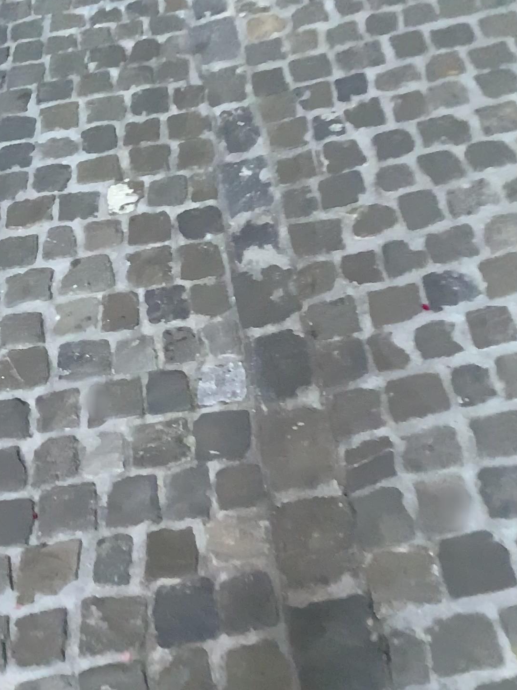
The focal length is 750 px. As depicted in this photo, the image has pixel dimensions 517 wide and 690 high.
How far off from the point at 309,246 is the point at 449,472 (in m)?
0.56

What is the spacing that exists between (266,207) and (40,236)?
0.50 meters

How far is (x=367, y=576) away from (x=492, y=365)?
1.41ft

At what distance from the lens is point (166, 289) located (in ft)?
5.02

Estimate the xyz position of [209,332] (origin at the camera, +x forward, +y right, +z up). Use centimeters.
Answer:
(146, -9, 2)

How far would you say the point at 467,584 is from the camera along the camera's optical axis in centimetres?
110

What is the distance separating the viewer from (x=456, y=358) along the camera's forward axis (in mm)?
1323

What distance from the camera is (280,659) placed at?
42.9 inches

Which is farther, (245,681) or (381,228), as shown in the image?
(381,228)

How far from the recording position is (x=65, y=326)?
151cm

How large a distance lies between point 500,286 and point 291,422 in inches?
18.1

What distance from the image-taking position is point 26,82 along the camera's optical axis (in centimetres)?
201

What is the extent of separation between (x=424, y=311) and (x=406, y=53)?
0.76 m

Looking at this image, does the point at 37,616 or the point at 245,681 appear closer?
the point at 245,681

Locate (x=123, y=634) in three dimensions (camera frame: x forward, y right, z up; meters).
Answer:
(1.14, -0.21, -0.44)

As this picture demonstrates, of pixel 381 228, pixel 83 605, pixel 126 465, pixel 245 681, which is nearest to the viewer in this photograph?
pixel 245 681

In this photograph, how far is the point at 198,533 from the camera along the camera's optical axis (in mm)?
1225

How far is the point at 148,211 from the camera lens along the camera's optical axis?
1666 mm

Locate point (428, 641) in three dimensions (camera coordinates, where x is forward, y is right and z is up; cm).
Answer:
(107, 24, -43)

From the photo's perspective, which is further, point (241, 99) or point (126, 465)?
point (241, 99)

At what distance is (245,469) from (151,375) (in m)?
0.27

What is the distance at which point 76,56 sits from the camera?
2042 mm

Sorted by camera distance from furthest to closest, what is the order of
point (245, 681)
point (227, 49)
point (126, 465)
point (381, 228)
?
point (227, 49)
point (381, 228)
point (126, 465)
point (245, 681)
